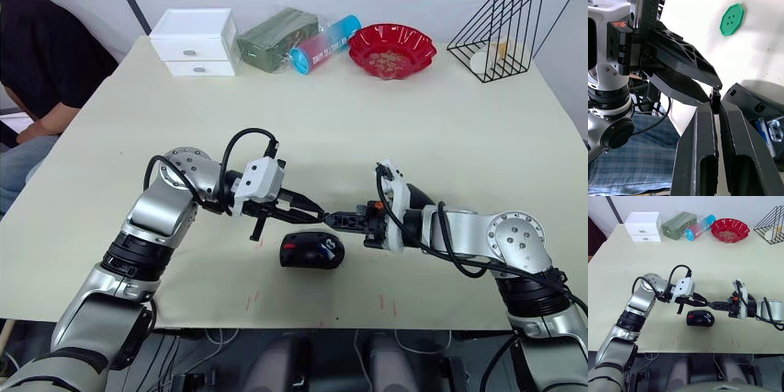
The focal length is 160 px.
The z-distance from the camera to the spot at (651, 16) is 0.120 meters.
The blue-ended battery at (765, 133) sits 0.136 meters from the camera.
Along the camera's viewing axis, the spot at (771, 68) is 0.163 meters out.
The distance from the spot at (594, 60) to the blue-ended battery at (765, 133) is 0.158 meters.
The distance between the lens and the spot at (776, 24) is 0.163 meters.
